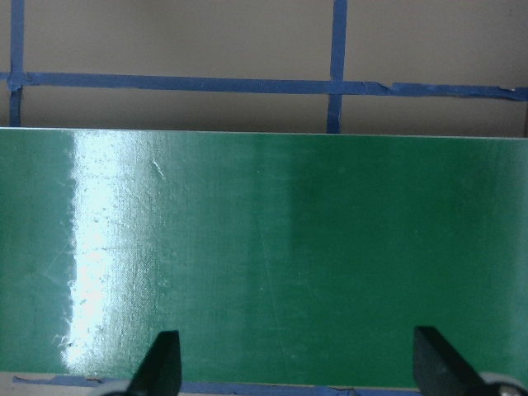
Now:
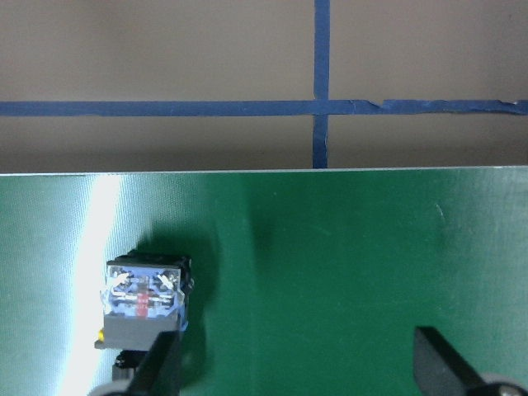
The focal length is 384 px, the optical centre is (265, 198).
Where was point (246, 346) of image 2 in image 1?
[262, 288]
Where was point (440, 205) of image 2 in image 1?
[438, 170]
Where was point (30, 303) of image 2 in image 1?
[76, 242]
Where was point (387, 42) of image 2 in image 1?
[398, 31]
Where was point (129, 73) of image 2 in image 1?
[166, 51]
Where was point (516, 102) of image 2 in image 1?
[513, 89]
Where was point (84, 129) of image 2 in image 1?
[123, 99]
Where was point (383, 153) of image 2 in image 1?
[390, 131]
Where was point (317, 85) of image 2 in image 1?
[333, 67]
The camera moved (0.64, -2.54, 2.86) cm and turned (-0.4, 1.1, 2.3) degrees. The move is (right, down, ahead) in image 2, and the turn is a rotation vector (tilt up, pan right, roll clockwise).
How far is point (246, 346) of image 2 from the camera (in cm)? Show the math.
Same point in image 1: (262, 288)
Lens distortion: small
With the camera's turn undone = (262, 288) rotated by (0.4, -1.1, -2.3) degrees = (258, 285)
Shift in y = 285 - 346 = -61 px
Pixels from centre = 285 - 198 = 87 px
Depth = (focal length * move down - pixels from centre * move ahead) / shift = (384 * (-2.54) - 87 * 2.86) / (-61) = (-975.36 - 248.82) / (-61) = -1224.18 / (-61) = 20.1 cm
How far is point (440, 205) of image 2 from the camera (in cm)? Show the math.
Same point in image 1: (438, 170)
Lens distortion: small
With the camera's turn undone = (438, 170) rotated by (0.4, -1.1, -2.3) degrees = (428, 161)
Shift in y = 161 - 205 = -44 px
Pixels from centre = 161 - 198 = -37 px
Depth = (focal length * move down - pixels from centre * move ahead) / shift = (384 * (-2.54) - (-37) * 2.86) / (-44) = (-975.36 - (-105.82)) / (-44) = -869.54 / (-44) = 19.8 cm
